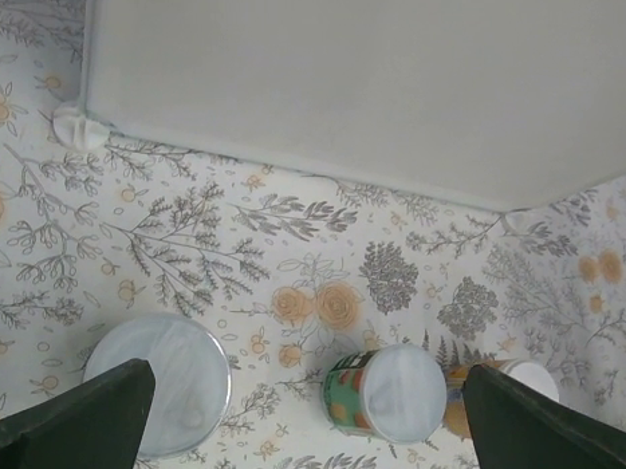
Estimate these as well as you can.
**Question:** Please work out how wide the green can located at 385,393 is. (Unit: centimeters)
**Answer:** Around 5.9 cm.

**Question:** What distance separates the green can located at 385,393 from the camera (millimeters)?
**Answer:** Around 347 mm.

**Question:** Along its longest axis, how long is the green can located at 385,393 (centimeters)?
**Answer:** Around 8.8 cm.

